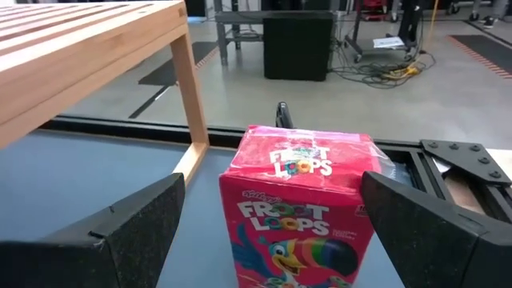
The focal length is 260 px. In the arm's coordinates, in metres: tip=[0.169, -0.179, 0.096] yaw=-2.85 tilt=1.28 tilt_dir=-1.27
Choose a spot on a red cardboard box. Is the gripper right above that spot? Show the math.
Red cardboard box: pixel (300, 203)
Going straight down, the gripper lands at: (279, 195)
Gap right in the picture ≈ 0.009 m
Gap up in the picture ≈ -0.003 m
Picture right, in the arm's axes = (cos(yaw), sin(yaw)) = (cos(-2.85), sin(-2.85)) = (-0.958, -0.287)
Picture up, in the arm's axes = (-sin(yaw), cos(yaw)) = (0.287, -0.958)
Move = gap right × picture right + gap up × picture up = 0.009 × (-0.958, -0.287) + (-0.003) × (0.287, -0.958) = (-0.009, 0.000) m
New position = tip + move = (0.169, -0.179) + (-0.009, 0.000) = (0.160, -0.179) m
Distance to move = √((-0.009)² + 0.000²) = 0.009 m
Lined up (within 0.02 m)? 0.009 < 0.02, so yes
